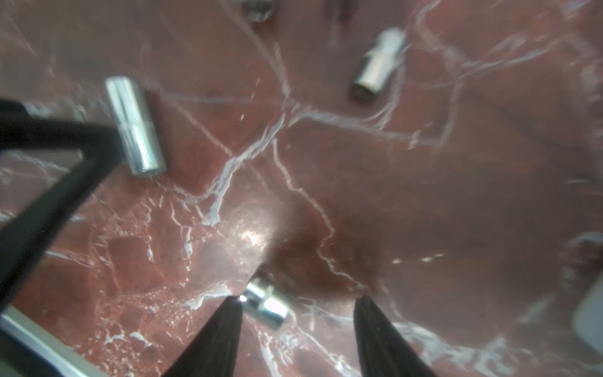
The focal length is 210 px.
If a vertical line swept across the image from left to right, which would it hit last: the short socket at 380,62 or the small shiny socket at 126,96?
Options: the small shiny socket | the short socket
the short socket
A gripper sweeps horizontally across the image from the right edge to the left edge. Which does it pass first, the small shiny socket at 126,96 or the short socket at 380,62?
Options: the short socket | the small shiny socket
the short socket
